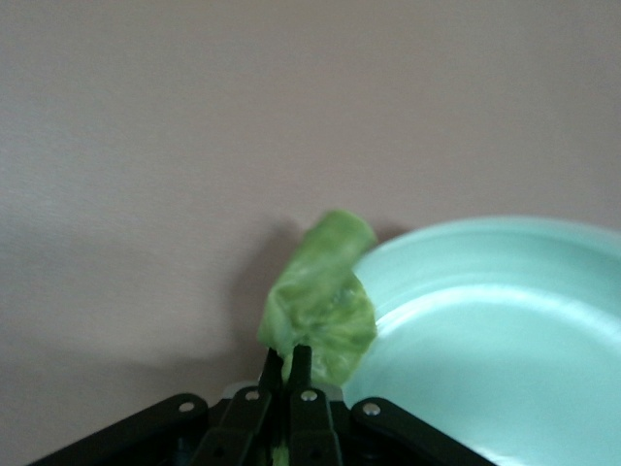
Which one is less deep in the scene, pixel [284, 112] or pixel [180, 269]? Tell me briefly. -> Closer: pixel [180, 269]
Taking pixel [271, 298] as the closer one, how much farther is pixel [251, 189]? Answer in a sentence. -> The gap is 2.9cm.
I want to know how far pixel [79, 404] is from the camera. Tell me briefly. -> Estimated at 14.2cm.
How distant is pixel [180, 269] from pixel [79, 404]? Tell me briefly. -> Somewhere around 6.2cm.
